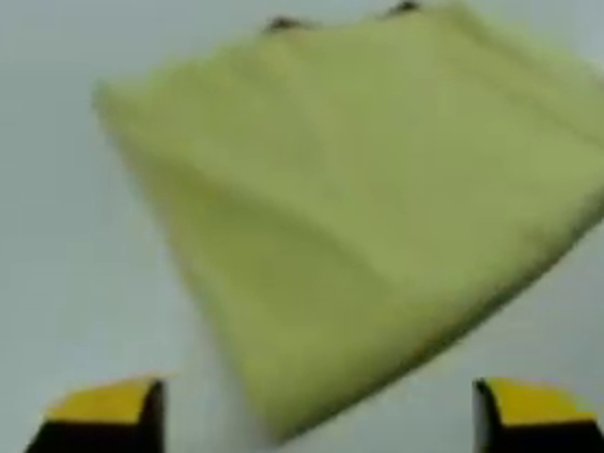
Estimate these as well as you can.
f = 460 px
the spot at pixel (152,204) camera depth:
0.20 m
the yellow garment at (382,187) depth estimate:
0.23 m
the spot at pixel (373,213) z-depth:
0.22 m
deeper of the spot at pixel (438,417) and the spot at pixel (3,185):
the spot at pixel (3,185)
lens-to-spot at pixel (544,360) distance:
0.18 m
